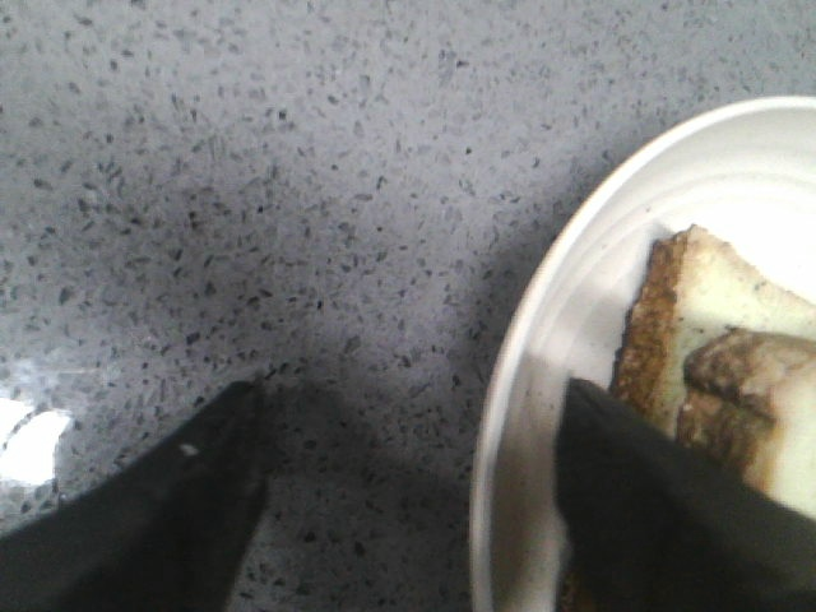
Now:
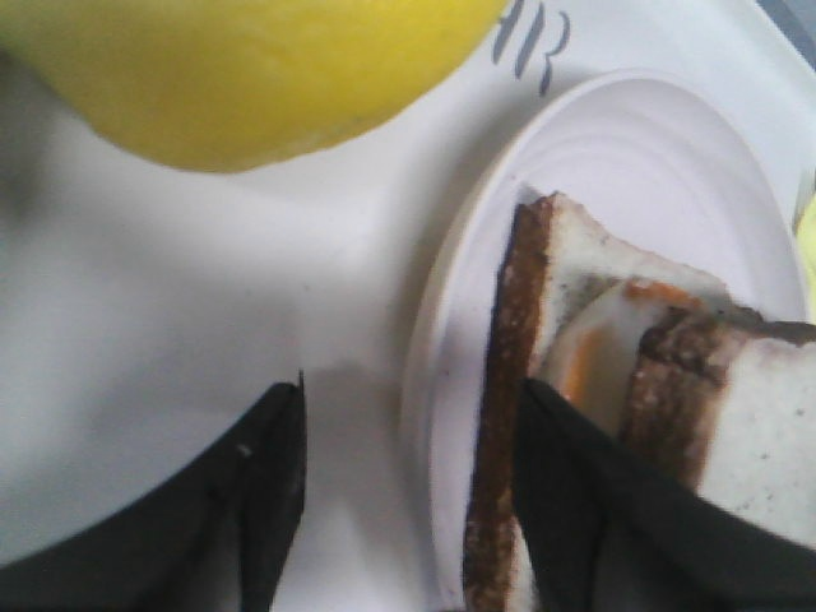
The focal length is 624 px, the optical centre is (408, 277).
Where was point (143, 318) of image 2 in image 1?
out of view
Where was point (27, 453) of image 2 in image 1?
out of view
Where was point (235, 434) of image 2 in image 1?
on the gripper
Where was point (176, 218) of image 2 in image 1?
out of view
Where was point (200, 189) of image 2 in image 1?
out of view
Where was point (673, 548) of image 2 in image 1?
on the gripper
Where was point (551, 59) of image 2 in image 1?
out of view
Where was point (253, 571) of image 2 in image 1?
on the gripper
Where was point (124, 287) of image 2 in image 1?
out of view
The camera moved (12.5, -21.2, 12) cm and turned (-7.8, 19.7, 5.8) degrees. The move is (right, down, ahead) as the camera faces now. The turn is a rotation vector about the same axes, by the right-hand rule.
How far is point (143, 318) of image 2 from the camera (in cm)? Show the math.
Match in image 1: out of view, so can't triangulate
Estimated depth ≈ 12.0 cm
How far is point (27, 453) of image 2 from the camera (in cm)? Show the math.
Match in image 1: out of view, so can't triangulate
Estimated depth ≈ 10.8 cm
